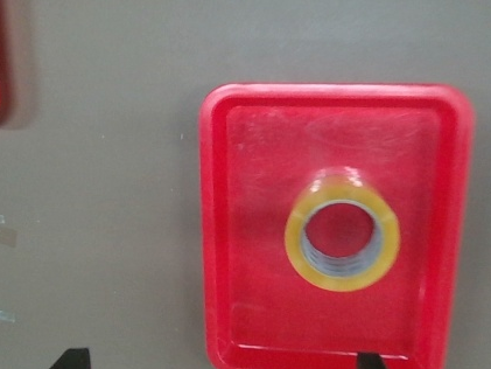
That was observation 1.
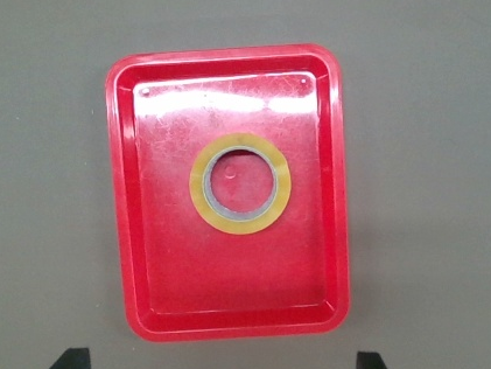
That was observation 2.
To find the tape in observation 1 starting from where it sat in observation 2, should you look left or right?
Right.
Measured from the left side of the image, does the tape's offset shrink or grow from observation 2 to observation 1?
Grow.
